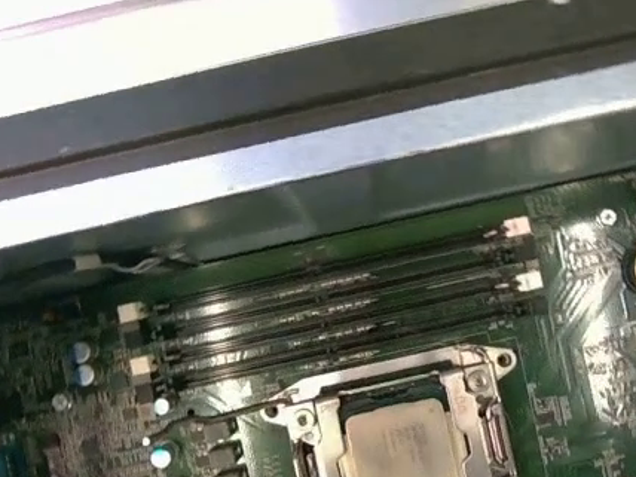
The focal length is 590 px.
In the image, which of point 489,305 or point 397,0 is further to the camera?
point 397,0

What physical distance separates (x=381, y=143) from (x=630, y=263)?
0.178 meters

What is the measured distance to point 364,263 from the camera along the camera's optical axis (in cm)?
23.1

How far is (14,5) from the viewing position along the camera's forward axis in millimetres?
284

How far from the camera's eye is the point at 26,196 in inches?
3.57

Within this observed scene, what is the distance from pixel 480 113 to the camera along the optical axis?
0.086 metres

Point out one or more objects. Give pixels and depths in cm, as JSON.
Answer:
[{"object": "lowered cpu cover", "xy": [491, 436], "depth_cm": 21.7}]

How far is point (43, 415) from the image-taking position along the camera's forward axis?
0.782 ft

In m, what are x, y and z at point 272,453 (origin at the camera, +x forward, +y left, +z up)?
(0.229, 0.018, -0.085)

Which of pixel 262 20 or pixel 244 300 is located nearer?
pixel 244 300

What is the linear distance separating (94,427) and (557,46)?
221mm

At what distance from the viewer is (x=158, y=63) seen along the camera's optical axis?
0.277 metres

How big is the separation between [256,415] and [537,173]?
14.0 centimetres

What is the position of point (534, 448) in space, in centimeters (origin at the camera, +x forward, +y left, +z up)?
(22.1, -8.5, -8.2)

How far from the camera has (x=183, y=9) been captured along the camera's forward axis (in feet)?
0.911

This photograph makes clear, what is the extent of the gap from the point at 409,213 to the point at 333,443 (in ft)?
0.305

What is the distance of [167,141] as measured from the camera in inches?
3.53

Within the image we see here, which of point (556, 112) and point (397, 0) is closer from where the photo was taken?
point (556, 112)
